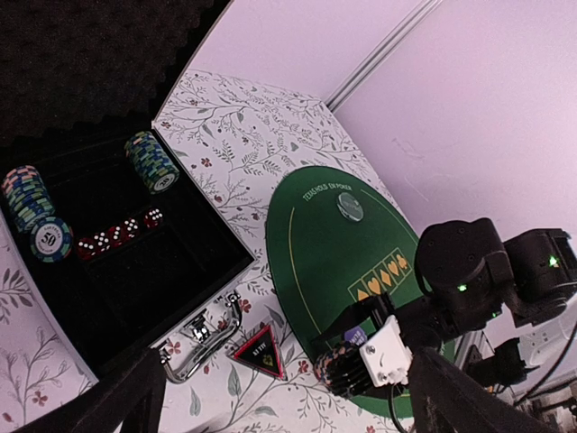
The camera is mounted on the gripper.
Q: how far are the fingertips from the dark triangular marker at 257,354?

roughly 215 millimeters

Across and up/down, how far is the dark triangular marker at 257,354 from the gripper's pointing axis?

30 millimeters left, 164 millimeters down

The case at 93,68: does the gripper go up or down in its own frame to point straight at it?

up

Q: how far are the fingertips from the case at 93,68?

roughly 261 millimeters

